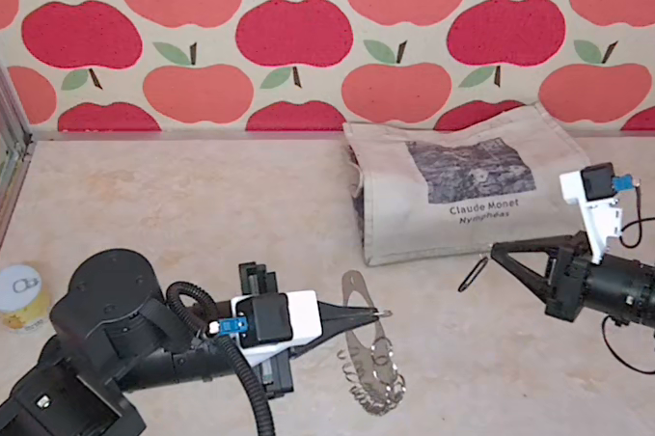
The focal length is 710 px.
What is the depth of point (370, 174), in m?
1.049
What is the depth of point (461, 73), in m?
1.185
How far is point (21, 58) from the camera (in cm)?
116.3
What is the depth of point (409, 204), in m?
1.045
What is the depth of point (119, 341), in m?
0.469
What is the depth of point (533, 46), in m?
1.152
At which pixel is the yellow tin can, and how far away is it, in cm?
(18, 293), 97.2 cm
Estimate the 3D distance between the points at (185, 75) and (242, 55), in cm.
10.6
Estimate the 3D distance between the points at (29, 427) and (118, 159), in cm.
78.6
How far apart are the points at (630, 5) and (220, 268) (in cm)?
74.6
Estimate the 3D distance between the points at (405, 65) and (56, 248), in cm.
63.6
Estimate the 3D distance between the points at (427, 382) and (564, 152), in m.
0.426
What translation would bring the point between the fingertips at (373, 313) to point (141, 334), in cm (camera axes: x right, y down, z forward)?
-16.2, 0.0, -8.5
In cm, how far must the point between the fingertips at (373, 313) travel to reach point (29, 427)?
26.0
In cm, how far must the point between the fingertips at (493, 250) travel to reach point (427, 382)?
28.1
